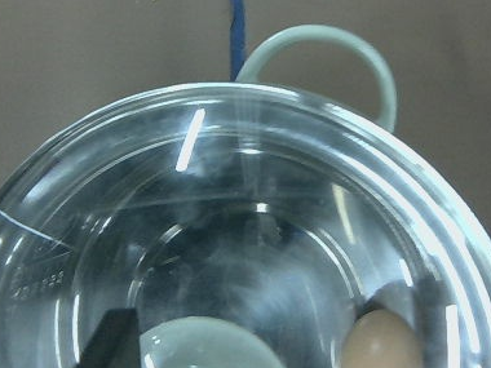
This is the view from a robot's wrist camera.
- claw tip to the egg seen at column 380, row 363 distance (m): 0.156
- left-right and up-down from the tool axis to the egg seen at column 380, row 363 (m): right 0.040, down 0.082
